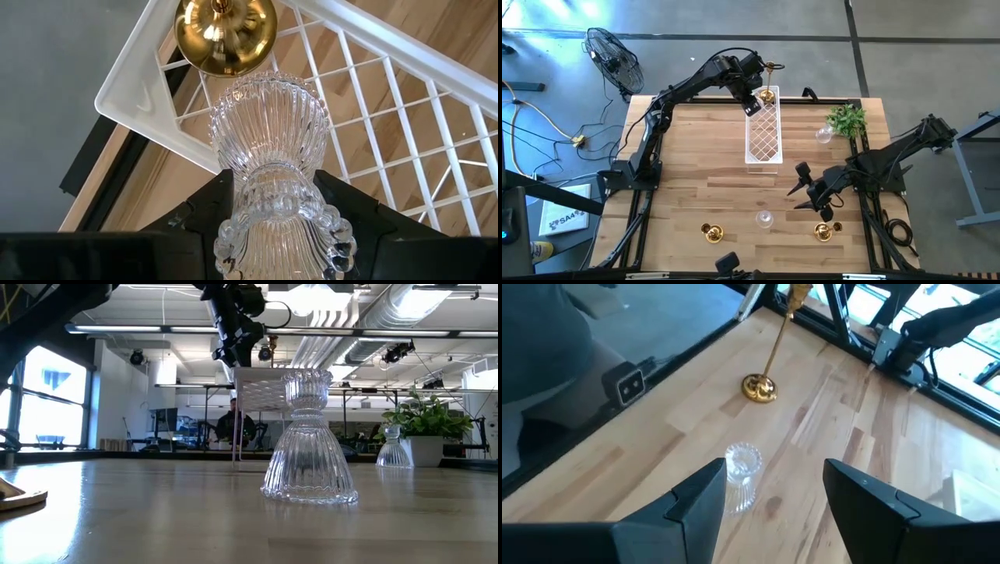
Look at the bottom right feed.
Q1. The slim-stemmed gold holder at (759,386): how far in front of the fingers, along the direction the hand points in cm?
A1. 34.2

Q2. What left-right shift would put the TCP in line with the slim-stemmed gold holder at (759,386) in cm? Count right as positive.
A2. -0.4

